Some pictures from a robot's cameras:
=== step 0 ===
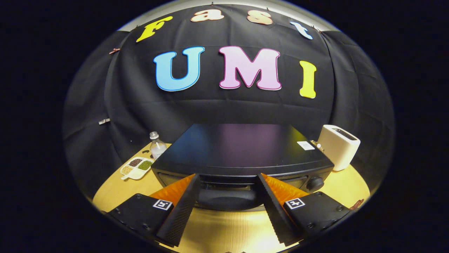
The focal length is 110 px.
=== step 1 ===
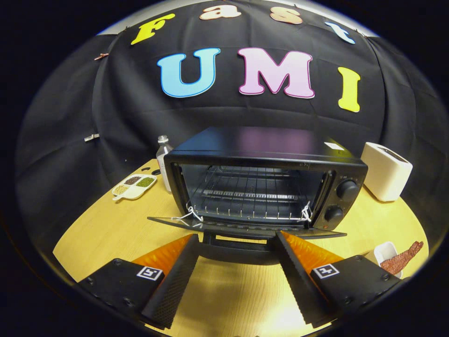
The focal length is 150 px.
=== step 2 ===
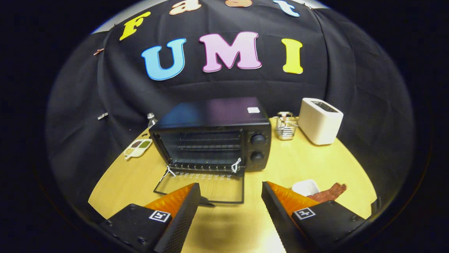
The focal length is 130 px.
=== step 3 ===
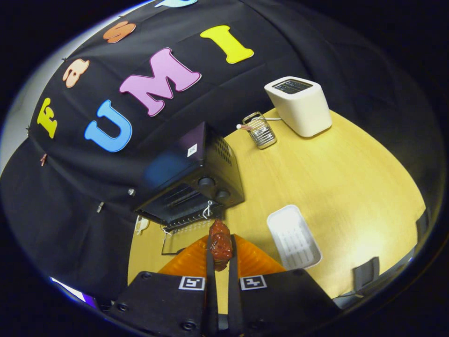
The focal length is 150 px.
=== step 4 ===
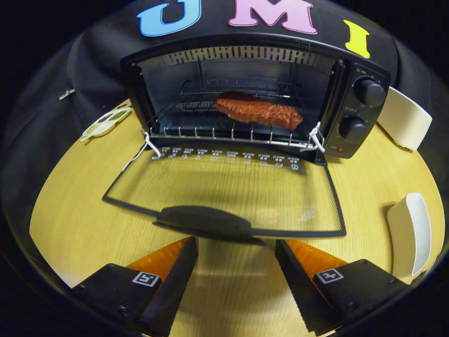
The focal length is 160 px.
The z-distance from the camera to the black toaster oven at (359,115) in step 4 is 13.1 centimeters.
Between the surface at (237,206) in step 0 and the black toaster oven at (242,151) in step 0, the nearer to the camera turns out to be the surface at (237,206) in step 0.
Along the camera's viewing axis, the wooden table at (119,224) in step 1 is 33.0 centimeters out.
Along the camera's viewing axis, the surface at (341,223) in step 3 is 21.7 centimeters out.
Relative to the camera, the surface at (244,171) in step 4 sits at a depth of 21.2 centimeters.
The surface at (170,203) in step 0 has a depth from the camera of 6.5 centimeters.
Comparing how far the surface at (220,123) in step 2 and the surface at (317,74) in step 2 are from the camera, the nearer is the surface at (220,123) in step 2.
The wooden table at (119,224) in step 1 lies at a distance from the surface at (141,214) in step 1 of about 8.3 centimeters.
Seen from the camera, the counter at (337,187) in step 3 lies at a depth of 27.0 centimeters.
